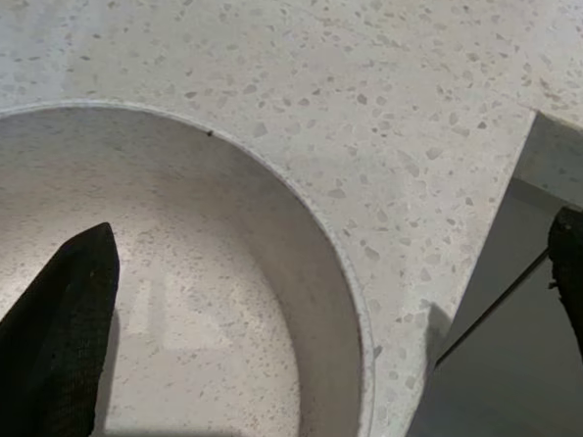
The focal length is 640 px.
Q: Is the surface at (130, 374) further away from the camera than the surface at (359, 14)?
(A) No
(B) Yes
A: A
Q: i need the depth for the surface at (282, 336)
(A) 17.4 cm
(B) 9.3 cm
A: A
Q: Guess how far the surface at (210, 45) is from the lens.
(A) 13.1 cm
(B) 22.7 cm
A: B
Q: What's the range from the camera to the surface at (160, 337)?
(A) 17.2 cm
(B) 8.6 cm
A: A
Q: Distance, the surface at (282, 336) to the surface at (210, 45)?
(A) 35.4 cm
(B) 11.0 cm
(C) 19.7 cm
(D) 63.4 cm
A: B
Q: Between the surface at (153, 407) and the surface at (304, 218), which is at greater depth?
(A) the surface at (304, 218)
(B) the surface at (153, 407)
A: B
